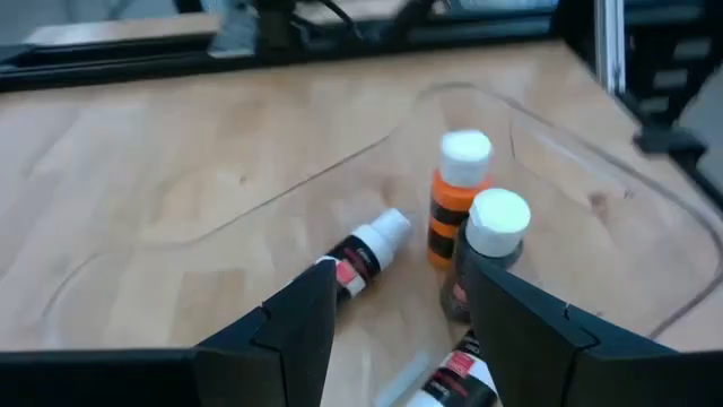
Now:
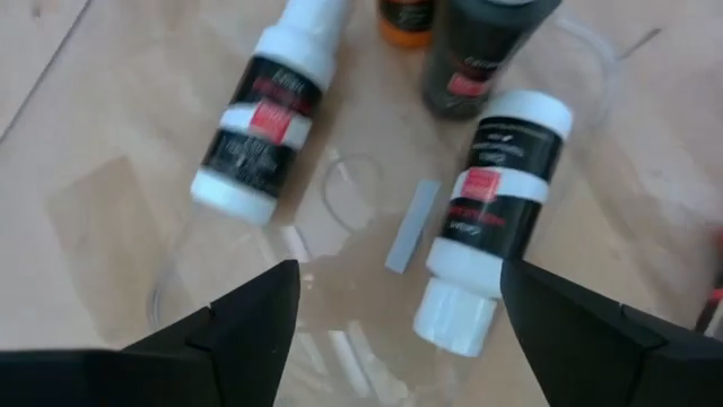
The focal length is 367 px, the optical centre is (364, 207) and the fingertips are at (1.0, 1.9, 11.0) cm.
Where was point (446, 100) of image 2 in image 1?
[452, 302]
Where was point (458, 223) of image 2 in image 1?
[437, 383]
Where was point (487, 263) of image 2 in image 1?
out of view
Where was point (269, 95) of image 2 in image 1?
[349, 258]
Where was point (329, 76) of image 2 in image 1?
[388, 262]
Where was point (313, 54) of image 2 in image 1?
[383, 247]
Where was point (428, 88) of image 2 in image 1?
[445, 294]
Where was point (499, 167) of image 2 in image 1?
[476, 357]
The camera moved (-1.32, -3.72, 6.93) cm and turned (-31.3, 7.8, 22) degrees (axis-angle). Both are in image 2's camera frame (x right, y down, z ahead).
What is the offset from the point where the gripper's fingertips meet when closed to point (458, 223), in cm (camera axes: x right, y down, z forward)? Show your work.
Same point in image 1: (437, 383)
Lens distortion: small
With the camera's turn undone = (437, 383) rotated by (31.3, -7.8, -22) degrees = (400, 147)
Disparity in y = 147 - 223 = -76 px
Pixels from centre = 147 - 207 = -60 px
Depth = (focal length · move down - pixels from centre · move ahead) / disparity = (367 · (-3.72) - (-60) · 6.93) / (-76) = (-1365.24 - (-415.8)) / (-76) = -949.44 / (-76) = 12.5 cm
Right of the camera = (x - centre x) · depth / focal length = (458 - 364) · 12.5 / 367 = 3.2 cm
Down from the camera = (y - centre y) · depth / focal length = (223 - 207) · 12.5 / 367 = 0.5 cm
From the fingertips = (right, down, depth) - fingertips = (3.2, 0.5, 12.5) - (1.0, 1.9, 11.0) = (2.2, -1.4, 1.5) cm
Between the fingers? no
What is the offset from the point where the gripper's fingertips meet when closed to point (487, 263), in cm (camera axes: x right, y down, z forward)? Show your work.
Same point in image 1: out of view, so can't triangulate
Depth ≈ 12.5 cm
Right of the camera = (x - centre x) · depth / focal length = (487 - 364) · 12.5 / 367 = 4.2 cm
Down from the camera = (y - centre y) · depth / focal length = (263 - 207) · 12.5 / 367 = 1.9 cm
From the fingertips = (right, down, depth) - fingertips = (4.2, 1.9, 12.5) - (1.0, 1.9, 11.0) = (3.2, 0.0, 1.5) cm
Between the fingers? maybe
